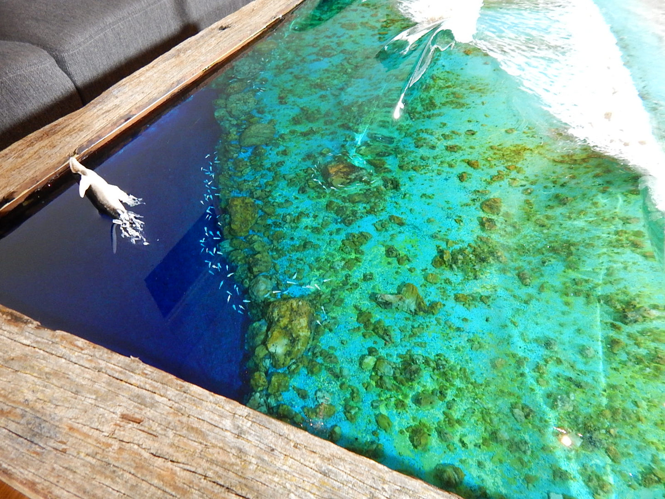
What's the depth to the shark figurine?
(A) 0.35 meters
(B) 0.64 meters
A

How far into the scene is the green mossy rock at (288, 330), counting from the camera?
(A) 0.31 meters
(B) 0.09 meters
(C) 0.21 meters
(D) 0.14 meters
A

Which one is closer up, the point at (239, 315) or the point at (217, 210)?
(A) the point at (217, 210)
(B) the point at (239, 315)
B

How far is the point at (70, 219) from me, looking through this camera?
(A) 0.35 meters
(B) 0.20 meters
A

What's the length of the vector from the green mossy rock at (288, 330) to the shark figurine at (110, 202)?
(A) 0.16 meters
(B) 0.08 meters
A

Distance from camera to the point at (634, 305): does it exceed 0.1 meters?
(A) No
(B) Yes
B

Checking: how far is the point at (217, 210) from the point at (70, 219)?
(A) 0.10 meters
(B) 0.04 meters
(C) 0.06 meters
A

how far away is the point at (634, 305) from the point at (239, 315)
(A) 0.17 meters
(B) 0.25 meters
B

